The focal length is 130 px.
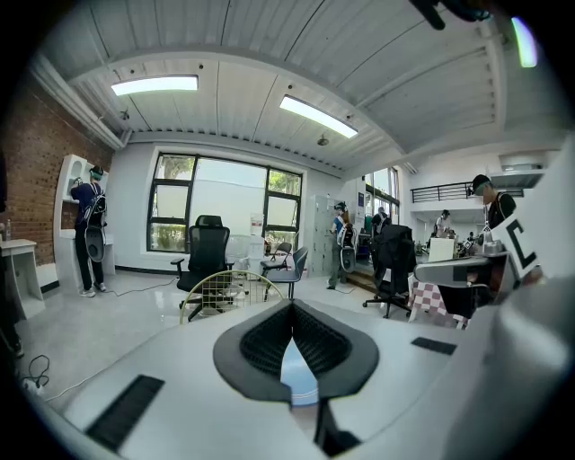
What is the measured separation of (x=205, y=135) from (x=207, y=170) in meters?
0.755

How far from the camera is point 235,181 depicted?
286.2 cm

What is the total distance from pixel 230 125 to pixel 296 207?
235.7 centimetres

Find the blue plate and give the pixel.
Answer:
(296, 373)

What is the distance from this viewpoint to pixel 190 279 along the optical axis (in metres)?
1.165

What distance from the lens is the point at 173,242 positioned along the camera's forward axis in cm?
235.2

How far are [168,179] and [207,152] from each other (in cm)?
102.7

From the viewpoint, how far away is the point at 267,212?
3138mm

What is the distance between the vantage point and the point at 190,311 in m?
1.218

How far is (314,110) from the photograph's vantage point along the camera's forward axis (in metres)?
1.319

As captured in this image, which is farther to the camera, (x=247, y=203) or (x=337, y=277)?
(x=247, y=203)

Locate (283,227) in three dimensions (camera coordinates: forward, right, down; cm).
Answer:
(333.4, -15.7, -10.6)

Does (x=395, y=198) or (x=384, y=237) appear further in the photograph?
(x=395, y=198)

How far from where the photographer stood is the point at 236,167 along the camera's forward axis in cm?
285.8

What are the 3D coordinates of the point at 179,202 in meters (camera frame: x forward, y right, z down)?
(2.384, -2.345, -0.627)

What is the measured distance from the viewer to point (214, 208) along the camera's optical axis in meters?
2.685

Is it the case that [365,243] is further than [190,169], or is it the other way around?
[365,243]

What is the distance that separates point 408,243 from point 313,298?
1.454 metres
